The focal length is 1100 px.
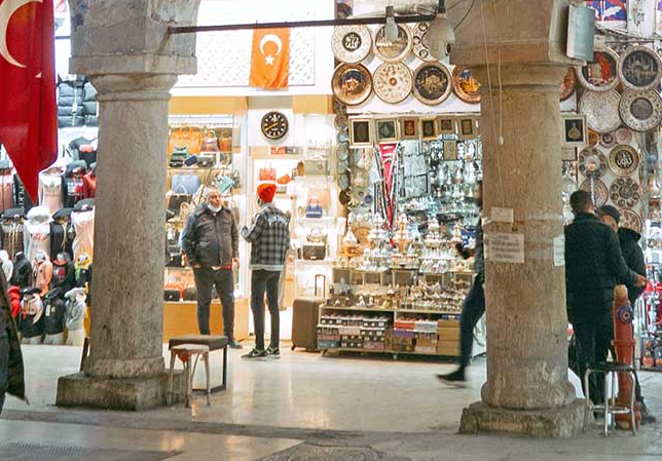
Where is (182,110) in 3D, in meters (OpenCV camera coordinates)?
(-1.96, -1.59, 14.61)

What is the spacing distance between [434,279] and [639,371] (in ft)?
8.71

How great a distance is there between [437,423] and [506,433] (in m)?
0.94

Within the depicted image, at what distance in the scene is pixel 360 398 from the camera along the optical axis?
9871mm

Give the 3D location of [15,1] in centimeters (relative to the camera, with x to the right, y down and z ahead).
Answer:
(-171, -124, 600)

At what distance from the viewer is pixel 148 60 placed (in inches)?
358

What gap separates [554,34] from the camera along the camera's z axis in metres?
7.51

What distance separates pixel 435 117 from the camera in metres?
14.2

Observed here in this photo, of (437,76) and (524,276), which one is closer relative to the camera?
(524,276)

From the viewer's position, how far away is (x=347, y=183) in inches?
567

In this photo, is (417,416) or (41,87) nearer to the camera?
(41,87)

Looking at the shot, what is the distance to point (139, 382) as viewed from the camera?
29.5 ft

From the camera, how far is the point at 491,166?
307 inches

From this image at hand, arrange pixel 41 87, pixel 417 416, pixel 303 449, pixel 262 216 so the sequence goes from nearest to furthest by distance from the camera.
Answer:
pixel 41 87
pixel 303 449
pixel 417 416
pixel 262 216

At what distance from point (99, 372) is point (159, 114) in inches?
86.2

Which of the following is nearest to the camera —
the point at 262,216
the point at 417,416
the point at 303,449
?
the point at 303,449

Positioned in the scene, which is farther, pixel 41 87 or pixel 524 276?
pixel 524 276

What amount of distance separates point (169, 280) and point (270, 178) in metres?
1.88

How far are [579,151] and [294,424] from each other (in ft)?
25.2

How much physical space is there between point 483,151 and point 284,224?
211 inches

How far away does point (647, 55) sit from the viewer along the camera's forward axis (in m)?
14.4

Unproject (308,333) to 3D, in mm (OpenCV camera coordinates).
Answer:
(-268, 1258, 13641)

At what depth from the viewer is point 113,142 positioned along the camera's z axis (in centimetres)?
919
